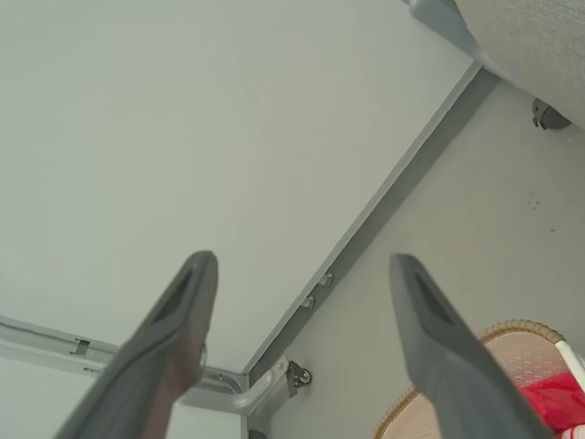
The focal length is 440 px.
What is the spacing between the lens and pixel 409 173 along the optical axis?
40.23 inches

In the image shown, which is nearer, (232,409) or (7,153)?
(7,153)

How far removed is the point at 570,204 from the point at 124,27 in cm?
76.3

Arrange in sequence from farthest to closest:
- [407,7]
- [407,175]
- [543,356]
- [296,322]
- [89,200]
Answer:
1. [296,322]
2. [407,175]
3. [89,200]
4. [407,7]
5. [543,356]

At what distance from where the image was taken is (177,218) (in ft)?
3.136

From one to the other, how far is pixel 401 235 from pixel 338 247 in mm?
153

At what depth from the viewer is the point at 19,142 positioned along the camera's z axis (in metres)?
0.828

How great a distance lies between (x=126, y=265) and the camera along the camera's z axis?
3.313 feet

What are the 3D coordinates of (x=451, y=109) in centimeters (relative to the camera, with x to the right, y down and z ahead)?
(34.3, -23.6, 95.6)

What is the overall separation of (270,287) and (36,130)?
2.000 ft

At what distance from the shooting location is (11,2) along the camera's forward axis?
709 mm

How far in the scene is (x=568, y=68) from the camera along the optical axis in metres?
0.321

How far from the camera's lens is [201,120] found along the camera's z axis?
0.846 m

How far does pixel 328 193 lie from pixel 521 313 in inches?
18.34

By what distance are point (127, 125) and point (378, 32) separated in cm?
49.0

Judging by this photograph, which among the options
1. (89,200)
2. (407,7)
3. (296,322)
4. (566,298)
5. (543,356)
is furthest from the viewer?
(296,322)

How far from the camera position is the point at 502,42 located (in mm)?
422

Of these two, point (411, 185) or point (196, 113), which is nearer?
point (196, 113)

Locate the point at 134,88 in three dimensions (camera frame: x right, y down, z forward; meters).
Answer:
(-0.286, -0.235, 0.802)

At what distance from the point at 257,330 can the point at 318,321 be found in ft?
0.567

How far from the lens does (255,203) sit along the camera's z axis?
0.958 metres

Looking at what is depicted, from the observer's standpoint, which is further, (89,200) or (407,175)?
(407,175)

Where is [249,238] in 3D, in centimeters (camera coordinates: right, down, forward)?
(-10.0, 4.4, 100.6)
